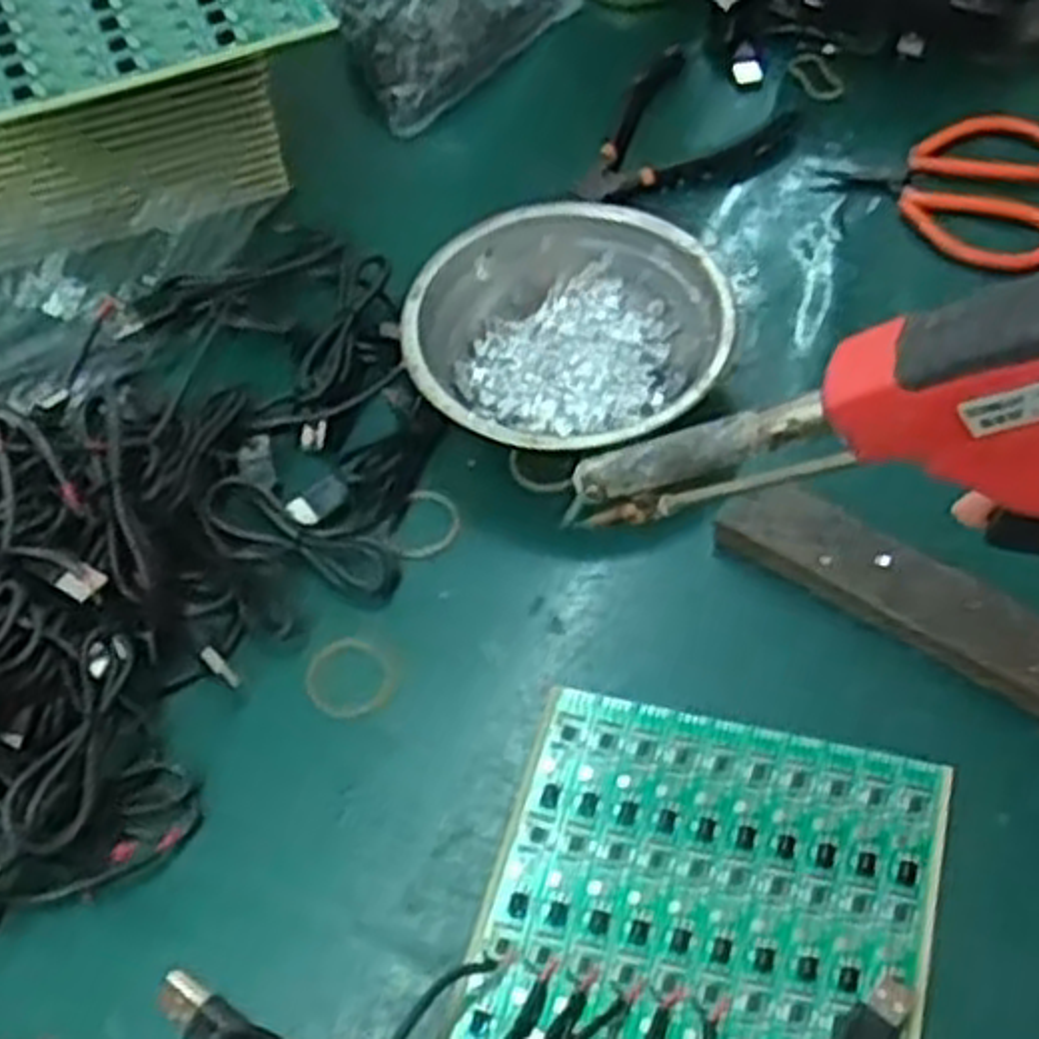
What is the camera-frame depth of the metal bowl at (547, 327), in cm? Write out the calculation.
Opposite edges: (399, 327), (737, 327)
Actual size across the line of sight: about 13.6 cm
Size in the image = 737 - 399 = 338 px
Focal length: about 1310 px
Depth = focal length * actual size / size in the image = 1310 * 13.6 / 338 = 52.7 cm
